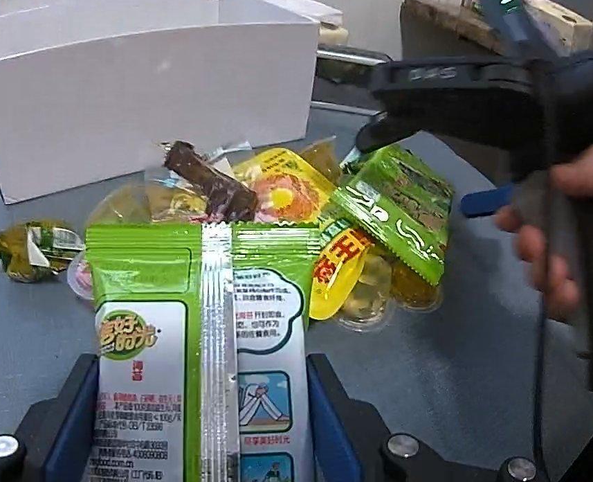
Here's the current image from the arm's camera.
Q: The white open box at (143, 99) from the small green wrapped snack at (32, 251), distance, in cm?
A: 14.7
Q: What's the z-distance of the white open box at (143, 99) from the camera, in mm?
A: 292
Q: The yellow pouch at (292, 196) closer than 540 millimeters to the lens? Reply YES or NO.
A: YES
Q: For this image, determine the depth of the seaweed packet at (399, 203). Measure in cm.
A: 26.3
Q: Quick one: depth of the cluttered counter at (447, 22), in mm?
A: 676
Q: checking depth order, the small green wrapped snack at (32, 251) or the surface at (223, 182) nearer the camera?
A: small green wrapped snack at (32, 251)
